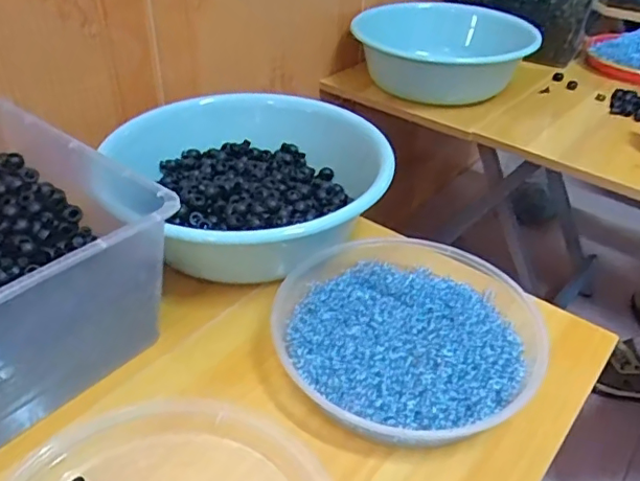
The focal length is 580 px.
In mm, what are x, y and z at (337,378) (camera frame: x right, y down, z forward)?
(14, 111, 468)

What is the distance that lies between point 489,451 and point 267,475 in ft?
0.564

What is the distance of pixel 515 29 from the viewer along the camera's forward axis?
940 millimetres

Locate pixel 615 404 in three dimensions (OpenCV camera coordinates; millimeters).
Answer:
(529, 293, 1041)

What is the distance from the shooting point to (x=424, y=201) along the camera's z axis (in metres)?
1.670

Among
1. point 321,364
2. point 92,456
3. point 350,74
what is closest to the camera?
point 92,456

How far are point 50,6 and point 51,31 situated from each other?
27 mm

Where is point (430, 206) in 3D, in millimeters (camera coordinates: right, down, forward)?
(319, -98, 1679)

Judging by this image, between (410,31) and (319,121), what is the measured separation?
44.3 cm

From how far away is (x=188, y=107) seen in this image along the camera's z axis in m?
0.669

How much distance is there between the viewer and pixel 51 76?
0.645 meters

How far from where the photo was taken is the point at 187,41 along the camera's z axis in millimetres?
748

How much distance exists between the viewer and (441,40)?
100.0 centimetres

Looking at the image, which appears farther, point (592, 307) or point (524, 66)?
point (592, 307)

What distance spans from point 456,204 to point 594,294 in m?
0.511

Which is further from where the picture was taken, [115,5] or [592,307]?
[592,307]

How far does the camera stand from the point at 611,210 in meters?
1.435

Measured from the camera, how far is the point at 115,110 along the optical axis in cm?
70.4

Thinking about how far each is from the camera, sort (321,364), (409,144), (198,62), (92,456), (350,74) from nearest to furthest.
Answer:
1. (92,456)
2. (321,364)
3. (198,62)
4. (350,74)
5. (409,144)

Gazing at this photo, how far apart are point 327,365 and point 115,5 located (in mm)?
475

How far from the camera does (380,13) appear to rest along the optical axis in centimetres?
100.1

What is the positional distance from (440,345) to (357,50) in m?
0.641

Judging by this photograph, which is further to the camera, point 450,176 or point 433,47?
point 450,176
